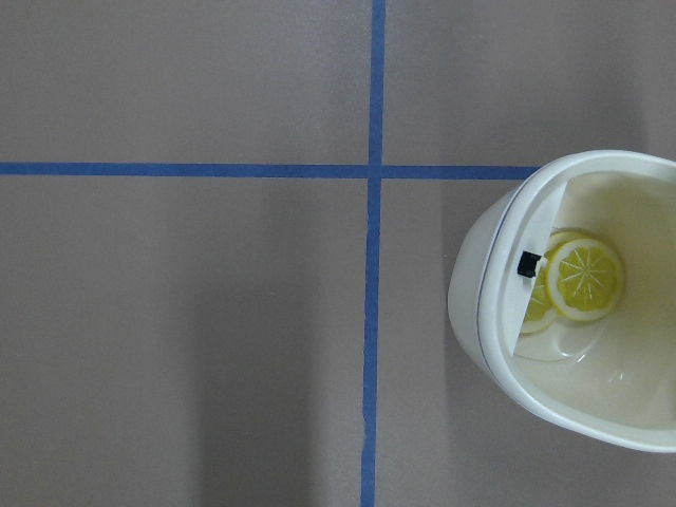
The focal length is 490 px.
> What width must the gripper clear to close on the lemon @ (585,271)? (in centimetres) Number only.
5.8
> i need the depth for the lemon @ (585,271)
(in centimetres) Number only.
34.5
